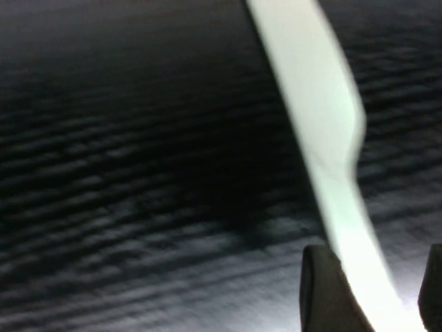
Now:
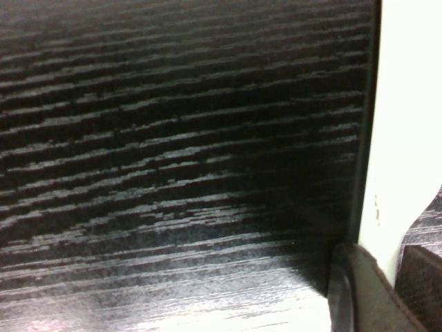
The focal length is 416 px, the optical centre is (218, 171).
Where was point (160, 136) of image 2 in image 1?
[143, 178]
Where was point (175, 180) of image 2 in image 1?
[157, 215]
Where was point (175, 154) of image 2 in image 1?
[157, 192]
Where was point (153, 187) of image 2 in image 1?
[138, 223]
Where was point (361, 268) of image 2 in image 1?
on the gripper
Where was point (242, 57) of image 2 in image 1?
[209, 108]
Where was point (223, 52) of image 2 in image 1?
[193, 105]
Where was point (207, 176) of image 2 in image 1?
[185, 209]
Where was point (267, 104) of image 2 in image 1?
[232, 145]
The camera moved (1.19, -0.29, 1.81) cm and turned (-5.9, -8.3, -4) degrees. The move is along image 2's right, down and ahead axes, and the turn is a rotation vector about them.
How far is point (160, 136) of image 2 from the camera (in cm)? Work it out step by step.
Match in image 1: (143, 178)
Lens distortion: small
Without the rotation = (143, 178) rotated by (5.9, 8.3, 4) degrees = (205, 132)
Disparity in x = 205 − 160 = 45 px
Pixels from centre = 205 − 218 = -13 px
Depth = (focal length × move right − pixels from centre × move ahead) / disparity = (416 × 1.19 − (-13) × 1.81) / 45 = (495.04 − (-23.53)) / 45 = 518.57 / 45 = 11.5 cm
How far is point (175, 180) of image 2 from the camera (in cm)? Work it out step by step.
Match in image 1: (157, 215)
Lens distortion: small
Without the rotation = (157, 215) rotated by (5.9, 8.3, 4) degrees = (216, 170)
Disparity in x = 216 − 175 = 41 px
Pixels from centre = 216 − 218 = -2 px
Depth = (focal length × move right − pixels from centre × move ahead) / disparity = (416 × 1.19 − (-2) × 1.81) / 41 = (495.04 − (-3.62)) / 41 = 498.66 / 41 = 12.2 cm
